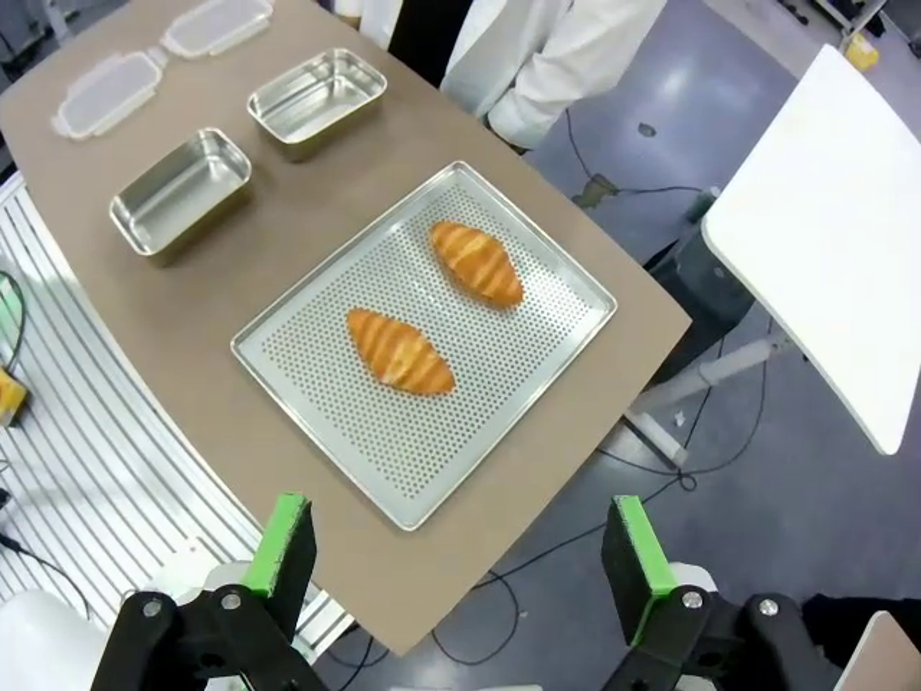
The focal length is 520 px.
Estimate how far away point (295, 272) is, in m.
0.629
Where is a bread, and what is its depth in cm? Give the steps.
Location: (395, 351)
Edges: (353, 310), (437, 393)
Apparent size = √((437 − 353)² + (393 − 310)²) = 118 px
Physical size ≈ 13.7 cm
Distance from the camera = focal length × physical size / apparent size = 520 × 13.7 / 118 = 60.4 cm
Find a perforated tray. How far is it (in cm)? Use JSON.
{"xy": [407, 446], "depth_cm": 59.1}
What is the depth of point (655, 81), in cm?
216.2
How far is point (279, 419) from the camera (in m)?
0.575
